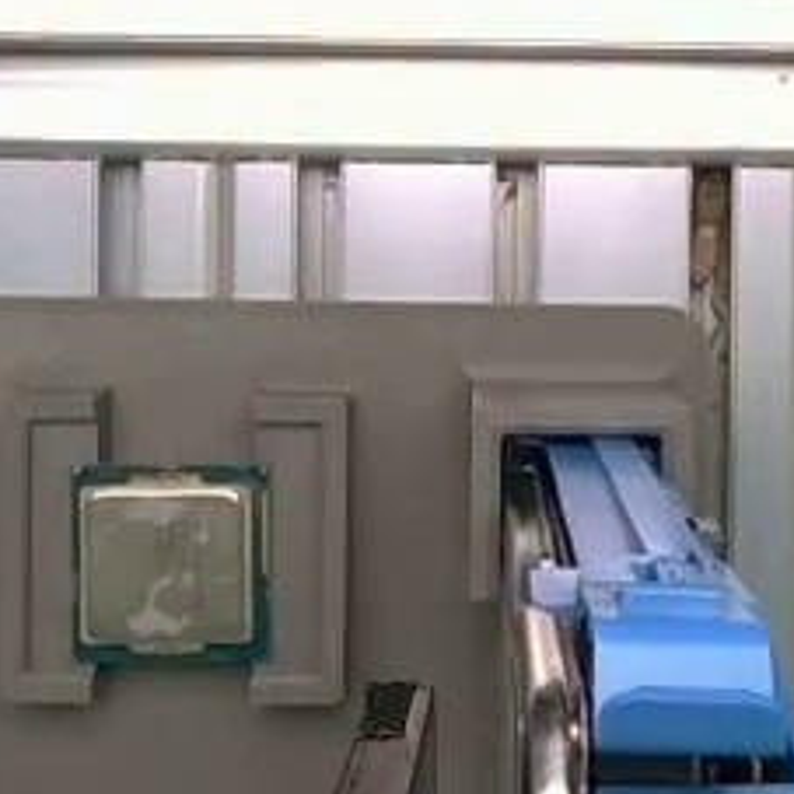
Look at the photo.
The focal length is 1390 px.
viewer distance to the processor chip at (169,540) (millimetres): 257
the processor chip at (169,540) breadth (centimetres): 3.5
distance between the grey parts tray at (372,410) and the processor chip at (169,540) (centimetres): 4.4
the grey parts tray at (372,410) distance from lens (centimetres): 27.0
